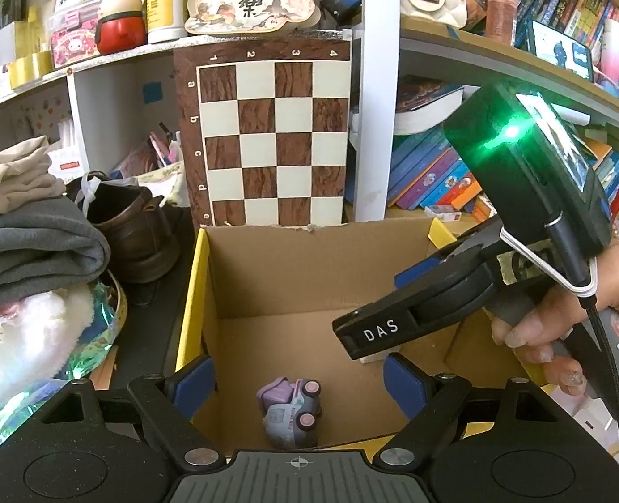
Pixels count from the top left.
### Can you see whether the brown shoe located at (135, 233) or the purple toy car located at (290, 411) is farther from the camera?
brown shoe

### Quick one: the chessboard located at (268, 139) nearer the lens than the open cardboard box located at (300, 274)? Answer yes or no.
yes

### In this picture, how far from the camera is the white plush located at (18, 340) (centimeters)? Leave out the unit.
17.5

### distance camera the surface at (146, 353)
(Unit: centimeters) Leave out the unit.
27.7

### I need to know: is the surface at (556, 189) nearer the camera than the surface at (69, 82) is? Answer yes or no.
yes

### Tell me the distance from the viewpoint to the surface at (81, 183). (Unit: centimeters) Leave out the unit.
31.0

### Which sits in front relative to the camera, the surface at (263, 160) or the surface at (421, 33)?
surface at (263, 160)

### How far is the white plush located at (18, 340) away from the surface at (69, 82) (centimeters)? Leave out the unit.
38.2

